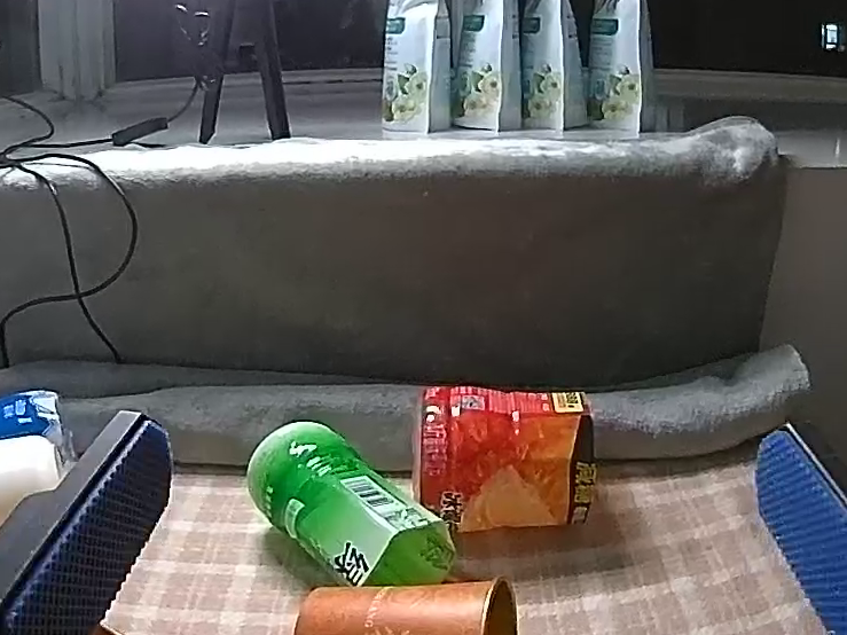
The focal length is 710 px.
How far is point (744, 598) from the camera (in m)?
0.315
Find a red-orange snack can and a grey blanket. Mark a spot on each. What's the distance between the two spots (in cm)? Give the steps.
Red-orange snack can: pixel (496, 457), depth ≈ 35.7 cm
Grey blanket: pixel (216, 416), depth ≈ 44.3 cm
Offset in the image plane ≈ 18.3 cm
Depth offset = 44.3 - 35.7 = 8.6 cm
Straight-line distance = sqrt(offset in the image plane^2 + depth offset^2) = sqrt(18.3^2 + 8.6^2) = 20.2 cm
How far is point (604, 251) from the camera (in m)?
0.478
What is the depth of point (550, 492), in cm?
35.7
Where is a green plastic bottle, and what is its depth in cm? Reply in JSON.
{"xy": [312, 483], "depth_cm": 34.6}
